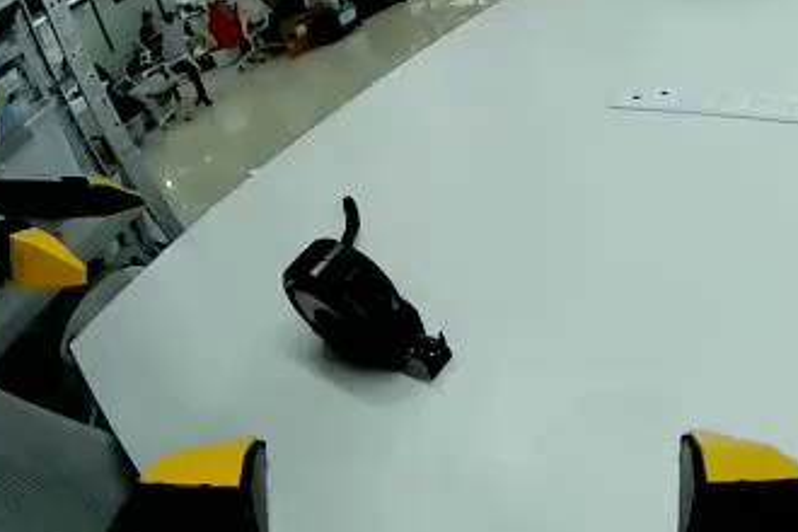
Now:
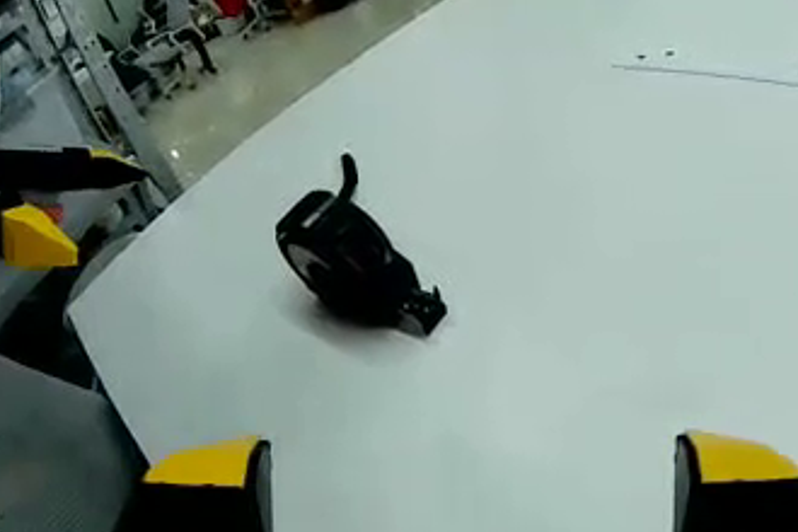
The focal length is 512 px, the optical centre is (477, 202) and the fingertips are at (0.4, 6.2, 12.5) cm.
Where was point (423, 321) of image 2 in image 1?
[428, 365]
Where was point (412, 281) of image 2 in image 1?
[417, 327]
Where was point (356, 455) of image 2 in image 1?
[363, 491]
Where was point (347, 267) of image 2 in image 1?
[354, 313]
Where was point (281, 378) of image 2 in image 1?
[287, 415]
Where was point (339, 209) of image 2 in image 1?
[345, 256]
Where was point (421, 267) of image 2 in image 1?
[425, 314]
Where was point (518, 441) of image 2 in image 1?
[521, 474]
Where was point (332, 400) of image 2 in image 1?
[337, 436]
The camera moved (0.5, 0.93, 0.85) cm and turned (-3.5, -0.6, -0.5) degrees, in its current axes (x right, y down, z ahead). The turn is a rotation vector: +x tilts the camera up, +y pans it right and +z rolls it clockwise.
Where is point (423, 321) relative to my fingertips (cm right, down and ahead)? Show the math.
Match in image 1: (428, 365)
Lens distortion: too large to triangulate
Depth by eye ≈ 31.9 cm
Right of the camera ≈ -3.5 cm
Down from the camera ≈ 7.6 cm
Offset = (right, down, depth) - fingertips = (-3.5, 7.6, 31.9) - (0.4, 6.2, 12.5) = (-3.9, 1.4, 19.4) cm
Would the fingertips close on that exact spot? no
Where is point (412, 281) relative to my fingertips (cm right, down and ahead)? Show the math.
Match in image 1: (417, 327)
Lens distortion: too large to triangulate
Depth by eye ≈ 33.6 cm
Right of the camera ≈ -4.4 cm
Down from the camera ≈ 5.3 cm
Offset = (right, down, depth) - fingertips = (-4.4, 5.3, 33.6) - (0.4, 6.2, 12.5) = (-4.8, -0.9, 21.1) cm
Would the fingertips close on that exact spot? no
